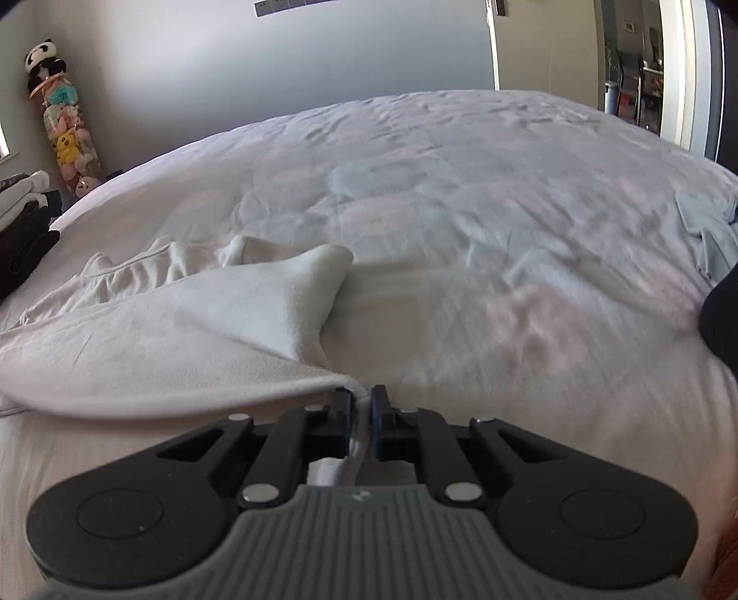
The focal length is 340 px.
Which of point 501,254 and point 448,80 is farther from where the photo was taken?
point 448,80

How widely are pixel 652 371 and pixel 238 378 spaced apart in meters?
0.23

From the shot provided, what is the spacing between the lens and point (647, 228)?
0.803ft

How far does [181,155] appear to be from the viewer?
80.5 centimetres

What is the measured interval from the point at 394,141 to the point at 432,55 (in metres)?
1.43

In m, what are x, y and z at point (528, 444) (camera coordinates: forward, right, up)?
(0.072, 0.040, -0.032)

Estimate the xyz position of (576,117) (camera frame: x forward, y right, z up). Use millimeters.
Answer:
(561, 467, 422)

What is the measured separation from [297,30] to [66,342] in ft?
5.92

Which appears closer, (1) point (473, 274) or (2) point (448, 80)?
(1) point (473, 274)

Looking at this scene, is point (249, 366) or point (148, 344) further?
point (148, 344)

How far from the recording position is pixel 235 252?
266mm

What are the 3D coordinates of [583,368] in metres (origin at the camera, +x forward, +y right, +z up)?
(0.161, 0.122, -0.031)

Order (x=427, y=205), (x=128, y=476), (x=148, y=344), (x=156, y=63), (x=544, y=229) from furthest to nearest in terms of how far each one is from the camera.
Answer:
(x=156, y=63)
(x=427, y=205)
(x=544, y=229)
(x=148, y=344)
(x=128, y=476)

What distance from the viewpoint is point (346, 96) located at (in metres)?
1.55

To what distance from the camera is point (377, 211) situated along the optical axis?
319mm

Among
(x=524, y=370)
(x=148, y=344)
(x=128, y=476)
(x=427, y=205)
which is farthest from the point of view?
(x=427, y=205)

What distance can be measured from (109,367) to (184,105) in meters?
1.92

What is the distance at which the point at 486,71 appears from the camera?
1.43m

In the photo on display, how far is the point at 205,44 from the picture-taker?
4.169ft

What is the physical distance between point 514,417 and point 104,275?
39.1cm

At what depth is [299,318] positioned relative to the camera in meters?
0.17

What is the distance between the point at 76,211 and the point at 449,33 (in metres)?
1.81

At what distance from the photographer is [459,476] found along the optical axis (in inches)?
2.40
